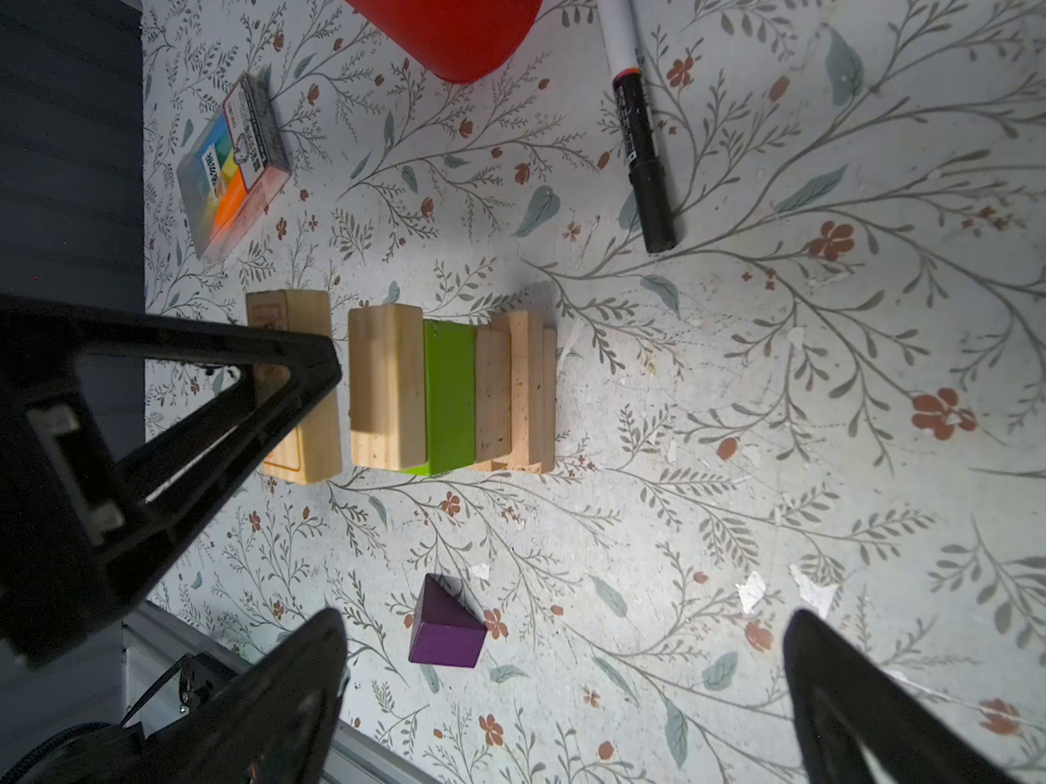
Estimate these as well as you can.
Operator: Of the statements the purple block at (x=446, y=631) is nearer or the held block at (x=310, y=426) is nearer, regarding closeness to the lens, which one is an error?
[A] the purple block is nearer [B] the held block is nearer
Robot: A
Operator: The held block at (x=310, y=426) sits toward which compass direction, east or west, if this photo was taken with the camera level and looking south?
[A] east [B] west
Robot: A
Operator: If the image is covered over from the bottom upward, is the purple block at (x=446, y=631) hidden before the lime-green block at (x=448, y=397)?
[A] no [B] yes
Robot: B
